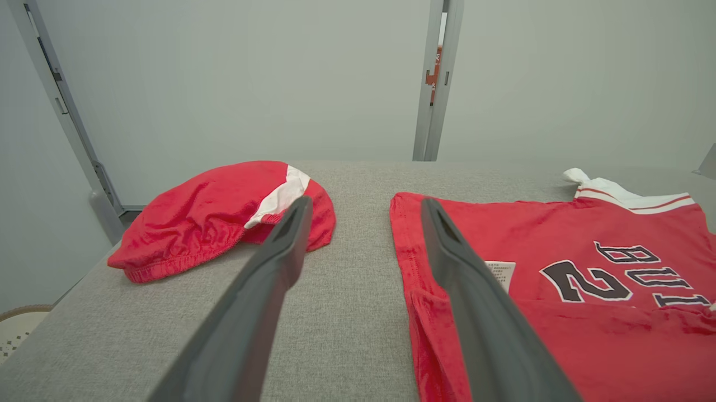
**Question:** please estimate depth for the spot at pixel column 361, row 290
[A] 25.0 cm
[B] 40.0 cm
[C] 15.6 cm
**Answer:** [A]

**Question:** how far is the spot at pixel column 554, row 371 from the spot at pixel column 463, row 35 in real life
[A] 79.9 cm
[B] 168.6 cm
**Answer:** [A]

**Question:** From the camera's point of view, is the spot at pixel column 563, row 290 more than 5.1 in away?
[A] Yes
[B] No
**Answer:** [A]

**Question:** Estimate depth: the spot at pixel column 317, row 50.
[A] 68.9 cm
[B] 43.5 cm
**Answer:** [A]

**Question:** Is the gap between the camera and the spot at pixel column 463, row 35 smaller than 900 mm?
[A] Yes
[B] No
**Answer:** [A]

